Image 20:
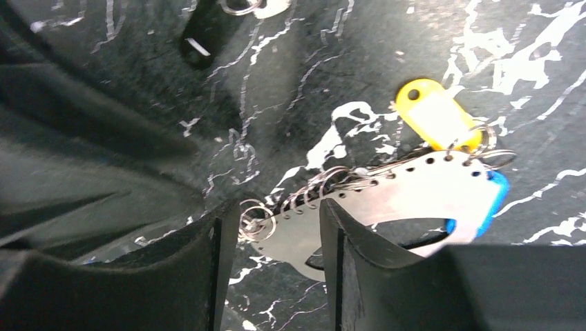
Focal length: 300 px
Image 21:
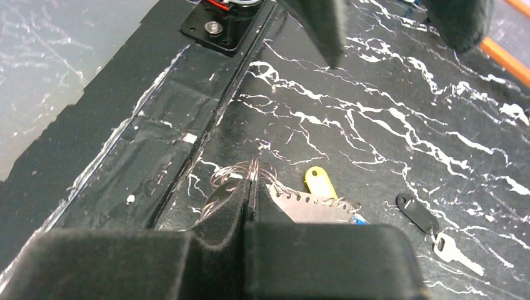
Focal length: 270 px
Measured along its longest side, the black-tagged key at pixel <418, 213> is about 5 cm.
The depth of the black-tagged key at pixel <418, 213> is 27 cm.
